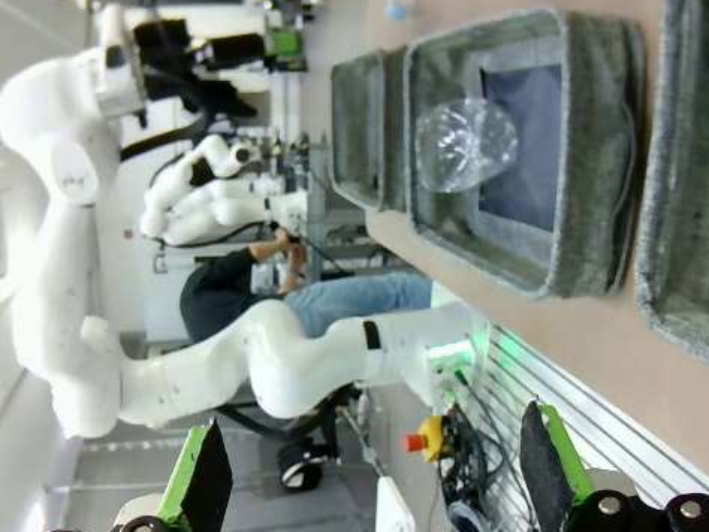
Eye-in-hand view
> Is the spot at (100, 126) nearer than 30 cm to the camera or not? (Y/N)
N
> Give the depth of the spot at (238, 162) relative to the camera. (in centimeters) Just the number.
220.6
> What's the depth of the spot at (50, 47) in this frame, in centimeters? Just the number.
404.5
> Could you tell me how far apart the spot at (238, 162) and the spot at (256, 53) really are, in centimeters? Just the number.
172.4
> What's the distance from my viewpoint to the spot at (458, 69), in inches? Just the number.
23.5
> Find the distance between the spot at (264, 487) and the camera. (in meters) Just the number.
3.959
